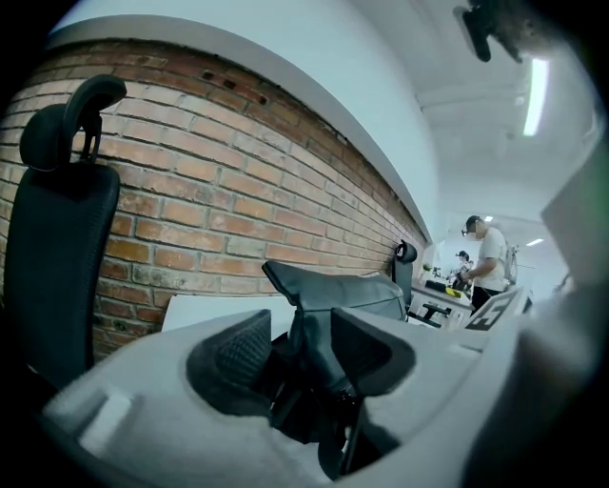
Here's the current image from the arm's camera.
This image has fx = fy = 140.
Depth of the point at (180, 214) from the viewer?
11.3 inches.

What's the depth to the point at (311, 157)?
19.0 inches.

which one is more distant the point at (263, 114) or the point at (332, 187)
The point at (332, 187).

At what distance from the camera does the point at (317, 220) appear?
21.6 inches.

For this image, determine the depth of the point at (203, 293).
13.6 inches.

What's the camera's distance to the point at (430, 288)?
49.7 inches.

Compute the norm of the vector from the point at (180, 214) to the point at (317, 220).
17.4 inches.

